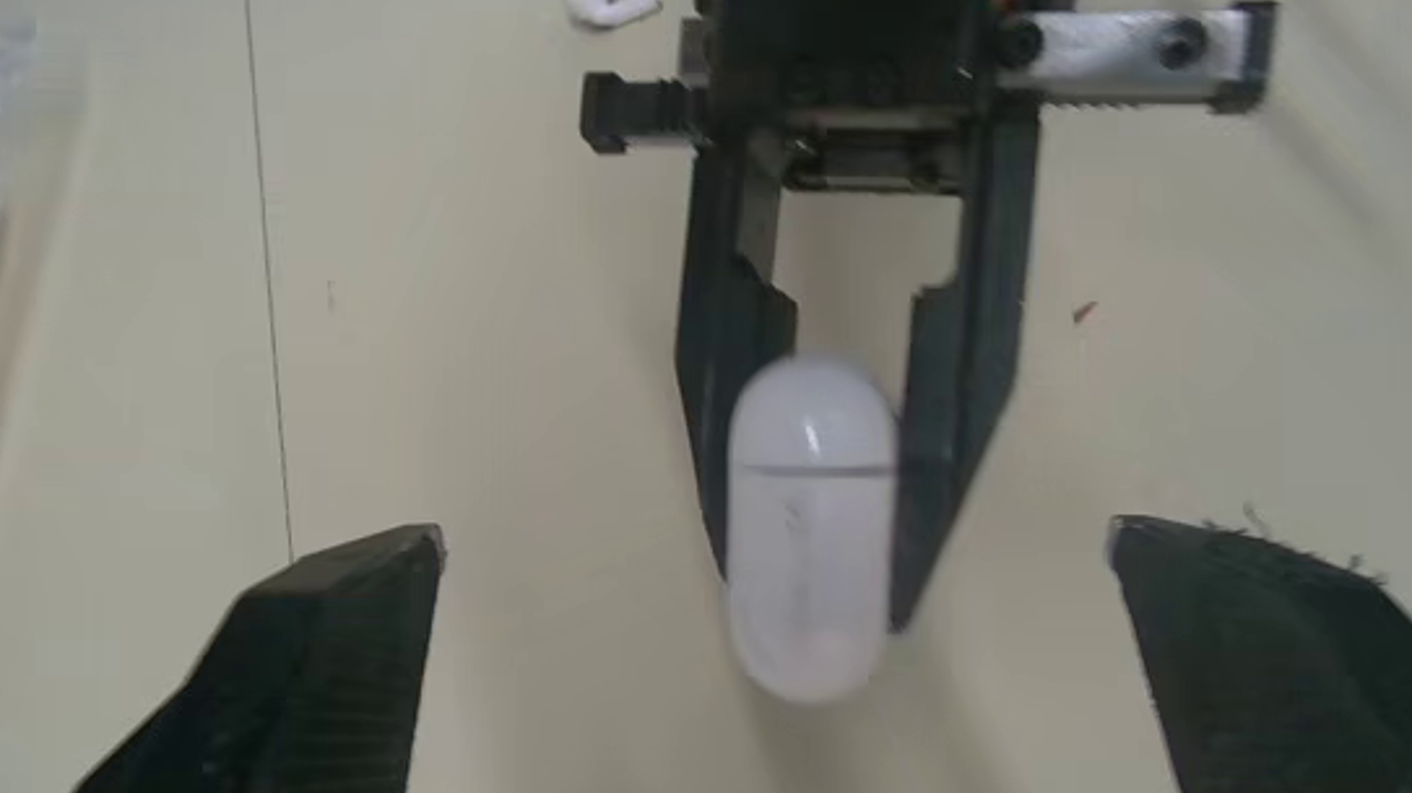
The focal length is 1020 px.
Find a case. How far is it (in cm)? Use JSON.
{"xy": [802, 526], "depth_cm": 12.8}
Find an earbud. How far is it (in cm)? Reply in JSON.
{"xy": [612, 1], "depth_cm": 32.8}
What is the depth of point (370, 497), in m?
0.29
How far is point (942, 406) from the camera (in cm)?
13.6
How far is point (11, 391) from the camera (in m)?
0.37
